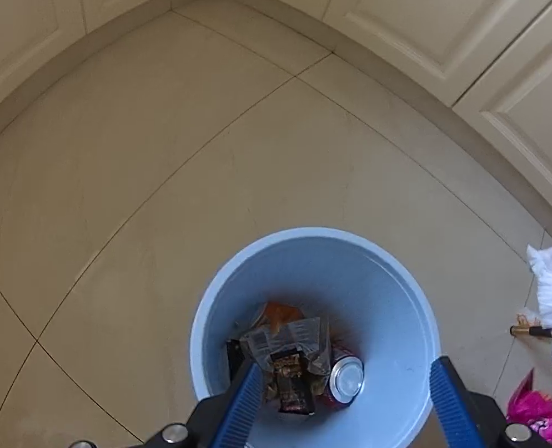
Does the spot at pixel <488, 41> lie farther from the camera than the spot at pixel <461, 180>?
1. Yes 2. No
2
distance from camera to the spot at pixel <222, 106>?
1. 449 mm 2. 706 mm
2
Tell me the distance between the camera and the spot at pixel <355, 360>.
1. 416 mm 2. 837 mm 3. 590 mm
1
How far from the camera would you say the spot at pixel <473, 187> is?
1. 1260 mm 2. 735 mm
2
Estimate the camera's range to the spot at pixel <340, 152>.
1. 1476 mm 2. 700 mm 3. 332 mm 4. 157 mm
2
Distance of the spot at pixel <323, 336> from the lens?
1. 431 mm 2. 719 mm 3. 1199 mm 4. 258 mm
1
